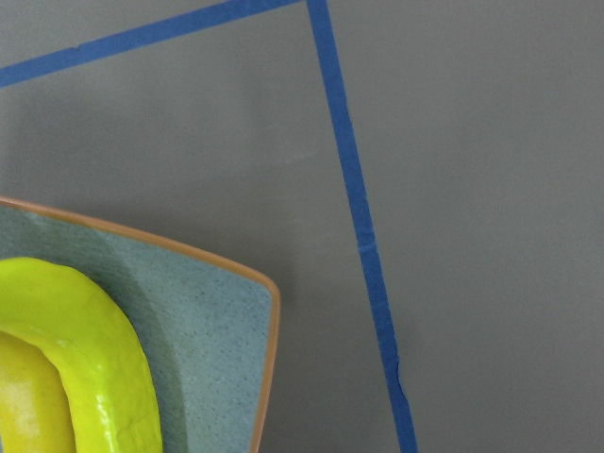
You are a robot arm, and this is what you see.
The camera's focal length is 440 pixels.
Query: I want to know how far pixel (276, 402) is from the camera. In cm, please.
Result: Approx. 26.3 centimetres.
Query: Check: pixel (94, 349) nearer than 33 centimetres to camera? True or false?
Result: True.
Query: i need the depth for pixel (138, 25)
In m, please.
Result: Approx. 0.237 metres.
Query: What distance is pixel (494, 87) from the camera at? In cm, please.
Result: Approx. 22.3 centimetres.
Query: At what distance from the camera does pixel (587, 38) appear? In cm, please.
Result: Approx. 21.4 centimetres.
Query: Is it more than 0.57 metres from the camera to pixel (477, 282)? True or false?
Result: False.
